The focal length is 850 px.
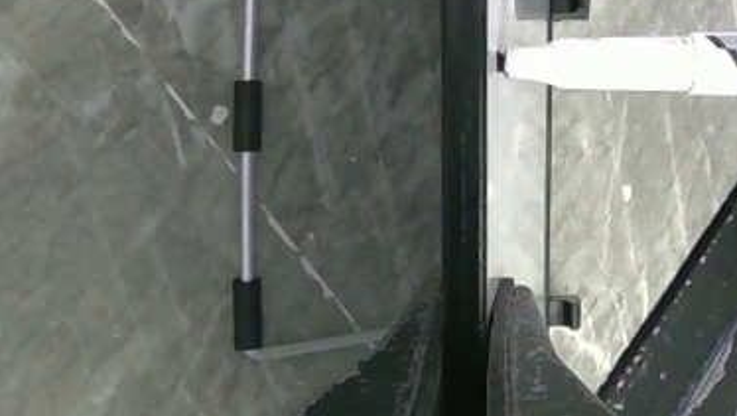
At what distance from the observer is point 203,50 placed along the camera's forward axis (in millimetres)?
319

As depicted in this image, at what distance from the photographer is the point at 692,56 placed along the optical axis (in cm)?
12.3

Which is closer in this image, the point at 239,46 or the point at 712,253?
the point at 239,46

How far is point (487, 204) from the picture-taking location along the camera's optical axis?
109mm

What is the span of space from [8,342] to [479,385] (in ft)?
0.764

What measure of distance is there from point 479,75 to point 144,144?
0.223 m

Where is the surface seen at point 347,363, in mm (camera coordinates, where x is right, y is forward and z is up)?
(-7, 366, -66)

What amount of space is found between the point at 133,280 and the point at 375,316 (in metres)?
0.106

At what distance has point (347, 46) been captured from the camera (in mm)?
353

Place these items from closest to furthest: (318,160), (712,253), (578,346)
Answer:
(318,160) < (578,346) < (712,253)

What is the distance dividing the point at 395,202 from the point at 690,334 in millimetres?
246

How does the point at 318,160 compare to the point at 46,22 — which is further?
the point at 318,160

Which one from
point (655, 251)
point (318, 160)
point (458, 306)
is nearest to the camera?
point (458, 306)

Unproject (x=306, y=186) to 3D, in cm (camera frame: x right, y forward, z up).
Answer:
(-2.3, 34.7, 0.9)

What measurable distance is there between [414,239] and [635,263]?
164 mm

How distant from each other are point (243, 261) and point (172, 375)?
0.048 meters

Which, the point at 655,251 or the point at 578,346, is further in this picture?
the point at 655,251

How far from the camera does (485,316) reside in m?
0.117

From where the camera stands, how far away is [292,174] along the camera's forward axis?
34.4cm

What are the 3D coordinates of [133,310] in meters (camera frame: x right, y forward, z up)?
(-0.080, 0.312, -0.035)

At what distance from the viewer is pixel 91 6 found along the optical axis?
0.296 metres

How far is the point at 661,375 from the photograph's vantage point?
0.494 m

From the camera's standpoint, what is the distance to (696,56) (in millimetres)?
123
